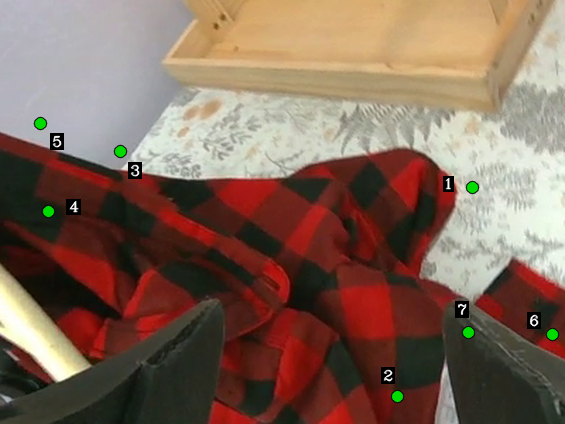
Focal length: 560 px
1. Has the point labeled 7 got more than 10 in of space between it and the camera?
No
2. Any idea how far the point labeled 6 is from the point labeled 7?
12.7 in
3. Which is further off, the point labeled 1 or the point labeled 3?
The point labeled 3
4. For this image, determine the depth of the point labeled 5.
34.1 in
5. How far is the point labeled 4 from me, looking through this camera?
13.6 in
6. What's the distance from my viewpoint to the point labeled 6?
15.5 in
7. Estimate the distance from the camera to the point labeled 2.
13.9 in
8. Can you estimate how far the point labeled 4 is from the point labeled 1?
14.6 in
